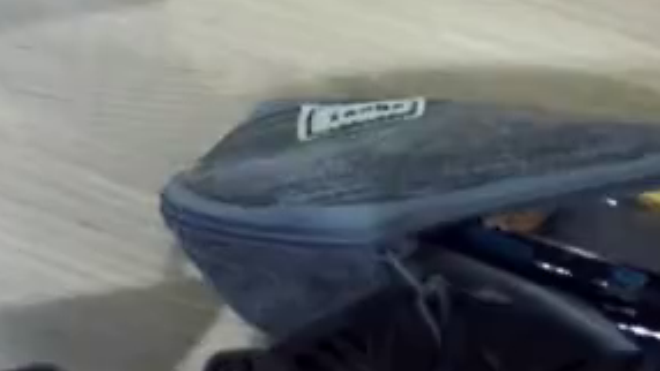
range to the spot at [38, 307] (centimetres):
31
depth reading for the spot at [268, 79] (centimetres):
29
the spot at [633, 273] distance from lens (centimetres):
25
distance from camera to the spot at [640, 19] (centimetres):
28
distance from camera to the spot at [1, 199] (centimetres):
31
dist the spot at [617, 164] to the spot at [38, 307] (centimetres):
21
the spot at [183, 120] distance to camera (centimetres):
30
